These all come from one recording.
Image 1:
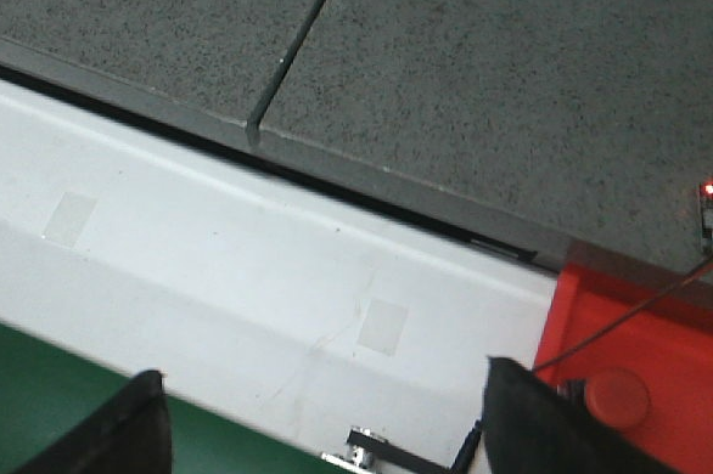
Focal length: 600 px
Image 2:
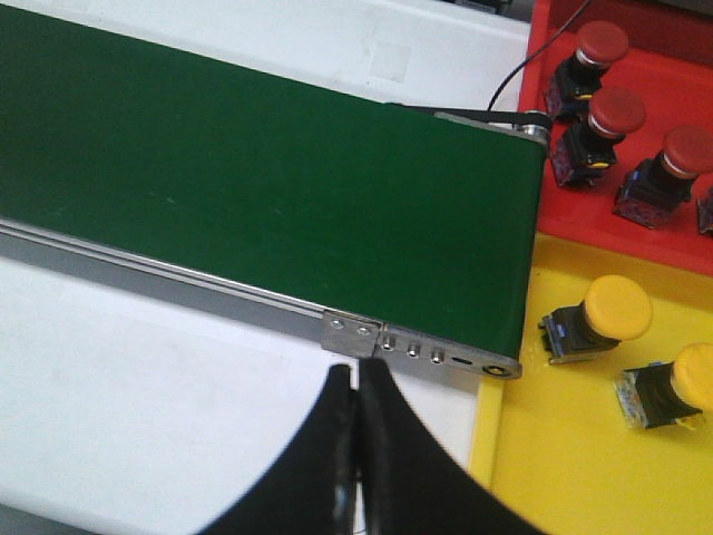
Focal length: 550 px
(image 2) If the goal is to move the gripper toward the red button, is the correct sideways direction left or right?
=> Right
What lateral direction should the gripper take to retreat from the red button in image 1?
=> Left
